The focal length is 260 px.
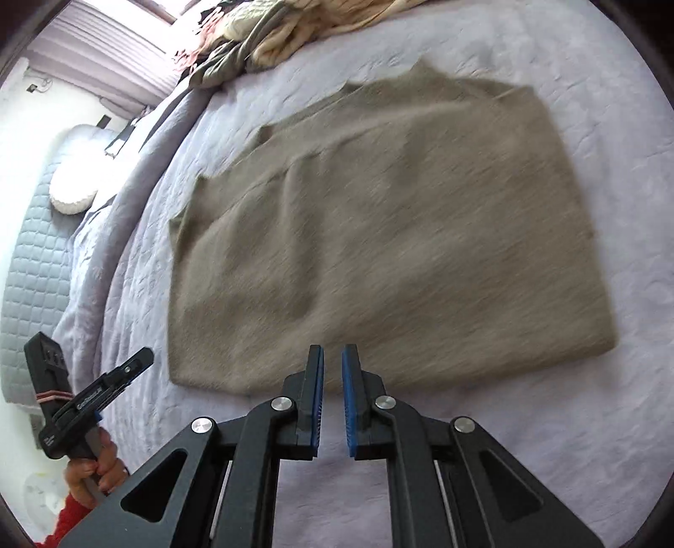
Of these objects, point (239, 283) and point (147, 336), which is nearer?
point (239, 283)

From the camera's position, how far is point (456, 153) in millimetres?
166

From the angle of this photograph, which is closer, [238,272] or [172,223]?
[238,272]

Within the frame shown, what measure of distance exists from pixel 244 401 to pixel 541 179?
310mm

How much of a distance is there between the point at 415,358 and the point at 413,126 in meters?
0.194

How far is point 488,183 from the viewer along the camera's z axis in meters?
0.152

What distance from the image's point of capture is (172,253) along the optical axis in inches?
14.14

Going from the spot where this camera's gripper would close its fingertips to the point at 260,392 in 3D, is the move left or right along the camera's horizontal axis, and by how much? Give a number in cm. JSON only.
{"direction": "left", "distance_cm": 6.4}

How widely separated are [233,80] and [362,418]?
707 millimetres

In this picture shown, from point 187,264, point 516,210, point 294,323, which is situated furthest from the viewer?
point 187,264

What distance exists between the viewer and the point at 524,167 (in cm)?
13.8

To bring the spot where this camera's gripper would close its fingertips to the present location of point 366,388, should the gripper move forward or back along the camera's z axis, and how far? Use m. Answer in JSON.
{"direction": "back", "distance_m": 0.041}

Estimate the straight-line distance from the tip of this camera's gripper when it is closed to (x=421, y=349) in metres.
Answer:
0.054

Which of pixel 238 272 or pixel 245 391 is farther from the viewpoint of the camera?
pixel 238 272

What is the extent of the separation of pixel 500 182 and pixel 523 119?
0.269ft

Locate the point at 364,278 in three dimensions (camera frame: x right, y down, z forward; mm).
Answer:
(22, -7, 181)

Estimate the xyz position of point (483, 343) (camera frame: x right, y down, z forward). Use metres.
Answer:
(0.086, 0.032, 0.129)

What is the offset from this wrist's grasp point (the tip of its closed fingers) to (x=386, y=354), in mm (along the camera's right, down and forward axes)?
(32, 5, 27)

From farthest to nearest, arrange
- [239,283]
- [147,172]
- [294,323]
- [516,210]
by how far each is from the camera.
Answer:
1. [147,172]
2. [239,283]
3. [294,323]
4. [516,210]

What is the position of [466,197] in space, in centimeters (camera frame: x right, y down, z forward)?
(9.3, -6.4, 15.7)

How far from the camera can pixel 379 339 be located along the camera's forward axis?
16.3 centimetres

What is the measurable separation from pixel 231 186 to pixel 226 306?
0.159 meters

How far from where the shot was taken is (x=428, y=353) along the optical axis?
0.467 ft

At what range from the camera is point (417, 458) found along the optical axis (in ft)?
0.166

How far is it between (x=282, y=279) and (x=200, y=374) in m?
0.154

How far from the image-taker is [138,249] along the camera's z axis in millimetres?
429

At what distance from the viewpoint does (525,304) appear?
124 mm
